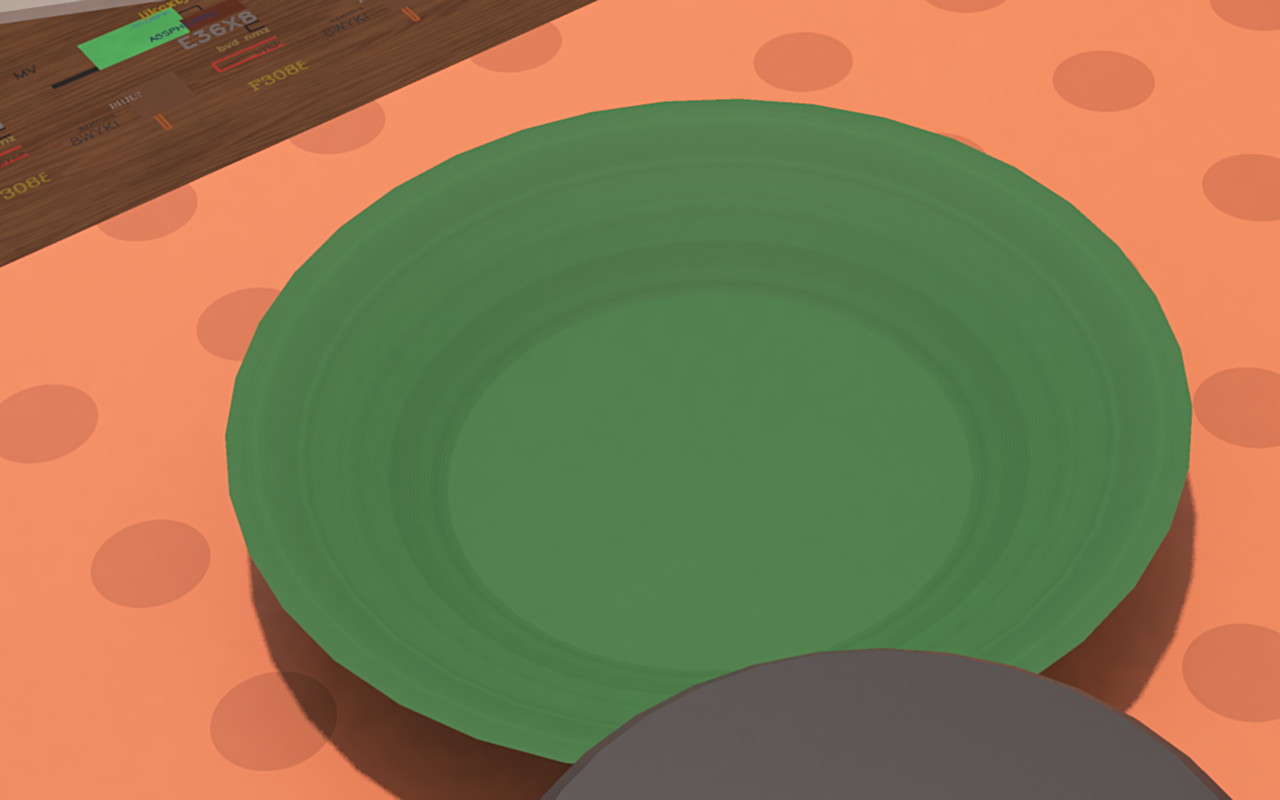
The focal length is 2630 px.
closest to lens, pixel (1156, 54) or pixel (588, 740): pixel (588, 740)
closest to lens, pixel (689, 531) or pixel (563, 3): pixel (689, 531)
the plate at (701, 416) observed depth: 43.6 centimeters
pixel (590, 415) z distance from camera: 43.7 centimeters
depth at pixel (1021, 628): 38.2 centimeters
